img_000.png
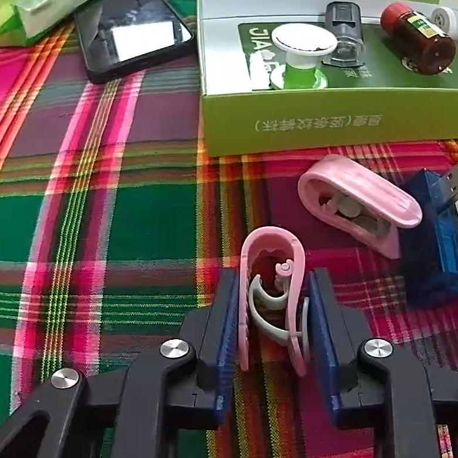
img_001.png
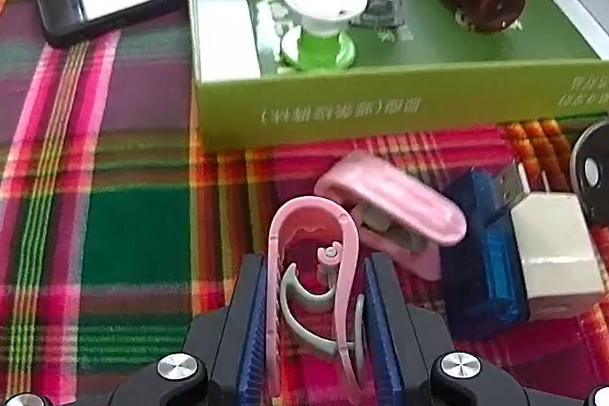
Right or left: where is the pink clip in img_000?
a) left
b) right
b)
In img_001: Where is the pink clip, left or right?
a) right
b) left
a)
